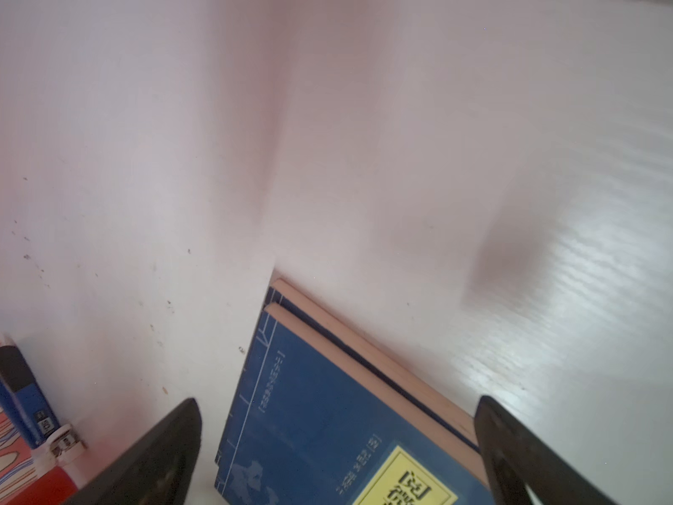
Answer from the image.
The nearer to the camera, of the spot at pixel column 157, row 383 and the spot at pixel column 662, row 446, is the spot at pixel column 662, row 446.
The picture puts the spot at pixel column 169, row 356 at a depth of 24.6cm.
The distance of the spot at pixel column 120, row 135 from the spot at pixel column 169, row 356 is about 16.6cm.
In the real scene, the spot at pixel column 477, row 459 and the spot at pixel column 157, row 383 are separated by 27.6cm, point to point.
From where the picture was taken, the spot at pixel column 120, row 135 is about 19.2cm away.
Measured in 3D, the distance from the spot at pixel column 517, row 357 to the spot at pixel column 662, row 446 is 5.5cm.
